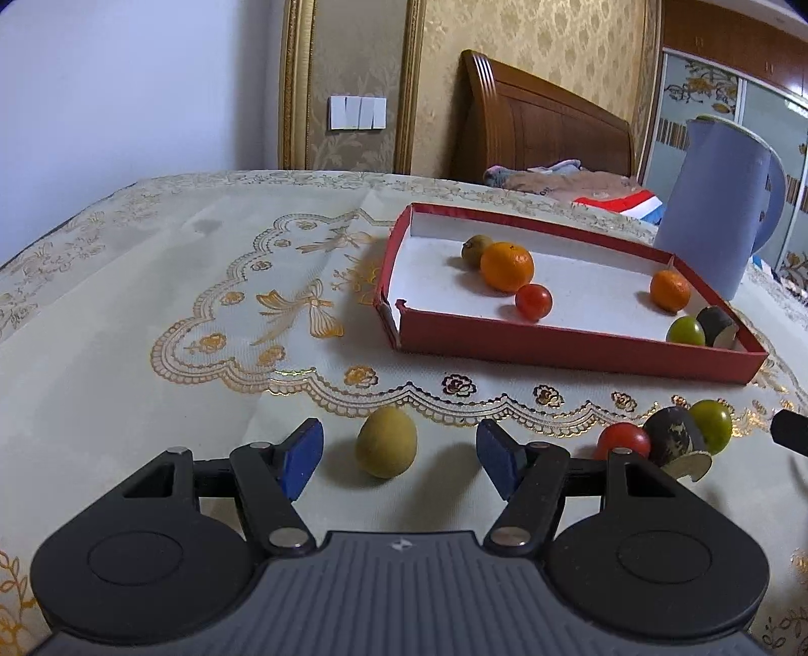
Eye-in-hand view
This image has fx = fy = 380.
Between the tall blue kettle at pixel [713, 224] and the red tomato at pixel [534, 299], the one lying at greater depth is the tall blue kettle.
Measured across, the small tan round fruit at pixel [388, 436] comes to 2.5cm.
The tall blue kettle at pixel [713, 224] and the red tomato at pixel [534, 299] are 34.3cm apart.
